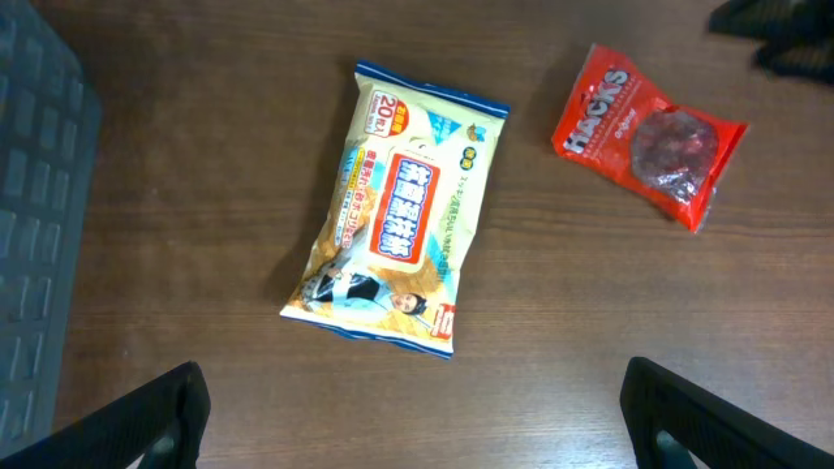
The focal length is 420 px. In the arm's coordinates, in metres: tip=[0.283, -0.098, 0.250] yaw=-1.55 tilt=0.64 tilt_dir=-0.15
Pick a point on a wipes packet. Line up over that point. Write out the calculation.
Wipes packet: pixel (378, 288)
Spot straight below the gripper: (377, 331)
Offset right in the picture ≈ 0.001 m
Offset up in the picture ≈ 0.032 m
Picture right, in the arm's axes = (cos(yaw), sin(yaw)) = (cos(-1.55), sin(-1.55)) = (0.021, -1.000)
Picture up, in the arm's axes = (-sin(yaw), cos(yaw)) = (1.000, 0.021)
Move = offset right * picture right + offset up * picture up = 0.001 * (0.021, -1.000) + 0.032 * (1.000, 0.021) = (0.032, 0.000) m
New position = tip + move = (0.283, -0.098) + (0.032, 0.000) = (0.315, -0.098) m
Distance to move = sqrt(0.032^2 + 0.000^2) = 0.032 m
Lined up before the move (within 0.02 m)? 0.032 >= 0.02, so no
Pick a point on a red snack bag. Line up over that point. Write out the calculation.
Red snack bag: pixel (658, 145)
Spot straight below the gripper: (377, 331)
Offset right in the picture ≈ 0.246 m
Offset up in the picture ≈ 0.163 m
Picture right, in the arm's axes = (cos(yaw), sin(yaw)) = (cos(-1.55), sin(-1.55)) = (0.021, -1.000)
Picture up, in the arm's axes = (-sin(yaw), cos(yaw)) = (1.000, 0.021)
Move = offset right * picture right + offset up * picture up = 0.246 * (0.021, -1.000) + 0.163 * (1.000, 0.021) = (0.168, -0.243) m
New position = tip + move = (0.283, -0.098) + (0.168, -0.243) = (0.451, -0.341) m
Distance to move = sqrt(0.168^2 + (-0.243)^2) = 0.295 m
Lined up before the move (within 0.02 m)? 0.295 >= 0.02, so no
